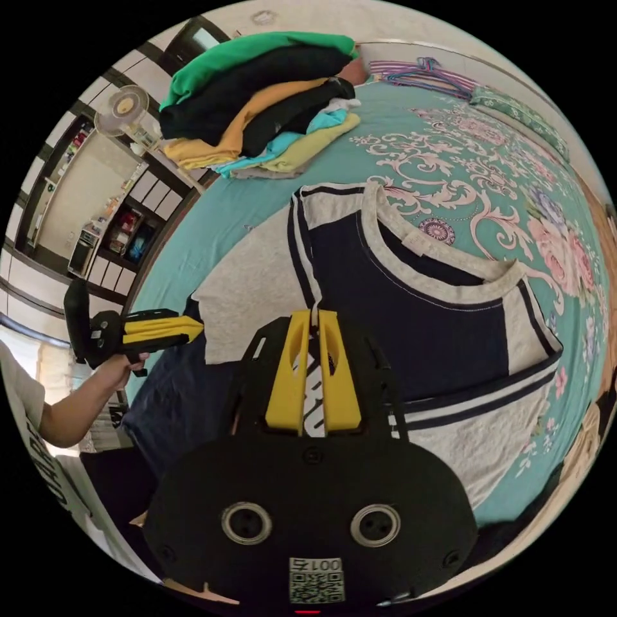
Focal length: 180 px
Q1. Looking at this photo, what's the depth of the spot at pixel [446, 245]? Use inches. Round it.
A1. 7 in

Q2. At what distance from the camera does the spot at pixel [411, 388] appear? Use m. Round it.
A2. 0.16 m

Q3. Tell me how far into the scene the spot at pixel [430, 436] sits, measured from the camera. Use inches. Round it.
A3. 5 in

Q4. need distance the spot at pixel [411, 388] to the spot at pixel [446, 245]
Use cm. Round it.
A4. 17 cm

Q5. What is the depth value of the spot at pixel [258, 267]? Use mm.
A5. 264 mm

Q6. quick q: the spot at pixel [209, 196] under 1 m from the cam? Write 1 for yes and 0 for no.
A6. 1

